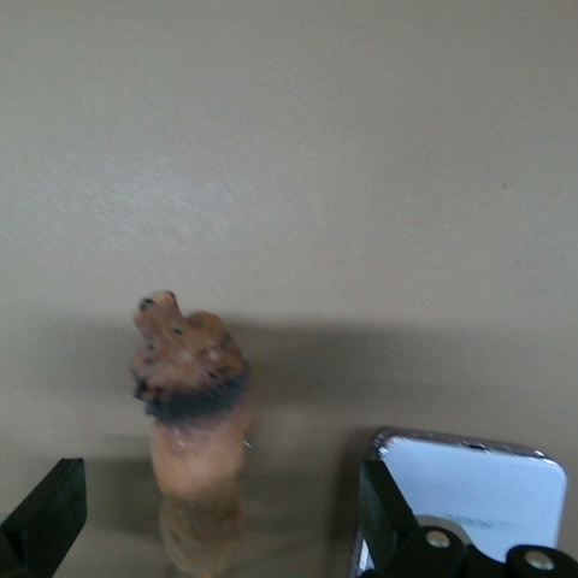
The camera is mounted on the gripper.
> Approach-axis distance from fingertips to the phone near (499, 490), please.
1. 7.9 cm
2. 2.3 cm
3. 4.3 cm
2.
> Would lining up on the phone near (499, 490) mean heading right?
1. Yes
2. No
1.
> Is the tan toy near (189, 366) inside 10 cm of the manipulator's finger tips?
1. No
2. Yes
2.
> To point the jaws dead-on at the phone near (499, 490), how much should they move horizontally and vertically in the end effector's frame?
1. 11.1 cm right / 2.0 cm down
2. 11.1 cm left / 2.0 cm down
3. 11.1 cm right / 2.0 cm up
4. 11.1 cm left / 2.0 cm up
1.
